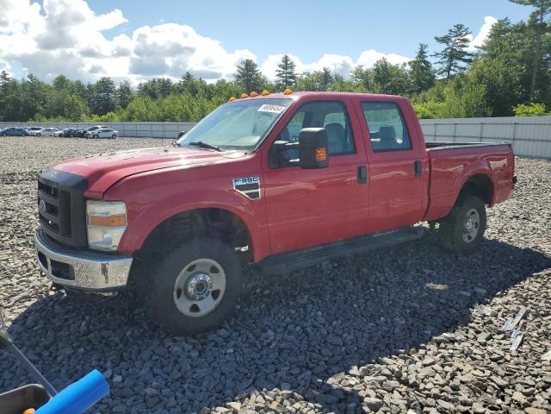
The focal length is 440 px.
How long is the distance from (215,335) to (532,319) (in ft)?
9.80

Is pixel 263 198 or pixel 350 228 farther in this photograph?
pixel 350 228

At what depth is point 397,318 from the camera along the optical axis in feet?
13.8

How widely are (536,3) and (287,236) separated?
51.4 metres

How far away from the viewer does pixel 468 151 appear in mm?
5809

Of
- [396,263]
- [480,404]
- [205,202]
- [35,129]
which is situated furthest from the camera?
[35,129]

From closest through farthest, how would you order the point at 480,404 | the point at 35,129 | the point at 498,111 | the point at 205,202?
the point at 480,404 → the point at 205,202 → the point at 498,111 → the point at 35,129

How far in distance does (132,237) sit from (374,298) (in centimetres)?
258

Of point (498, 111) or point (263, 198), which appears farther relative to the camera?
point (498, 111)

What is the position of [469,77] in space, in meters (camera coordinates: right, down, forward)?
(18.03, -12.03, 41.00)

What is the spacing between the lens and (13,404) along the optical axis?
176 centimetres

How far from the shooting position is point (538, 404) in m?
2.95

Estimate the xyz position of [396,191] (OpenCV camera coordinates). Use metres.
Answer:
(1.38, -0.18, 5.04)

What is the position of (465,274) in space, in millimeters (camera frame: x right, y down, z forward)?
(2305, 820, 5359)

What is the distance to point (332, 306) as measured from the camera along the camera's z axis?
444cm

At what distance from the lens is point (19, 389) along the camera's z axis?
5.74 ft

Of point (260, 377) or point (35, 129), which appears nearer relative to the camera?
point (260, 377)

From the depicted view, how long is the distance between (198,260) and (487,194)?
457cm

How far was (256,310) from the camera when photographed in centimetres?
435

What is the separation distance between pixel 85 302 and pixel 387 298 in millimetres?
3071

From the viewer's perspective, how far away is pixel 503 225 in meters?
7.68

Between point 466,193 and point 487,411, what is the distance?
3.79 meters

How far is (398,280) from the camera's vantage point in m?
5.13
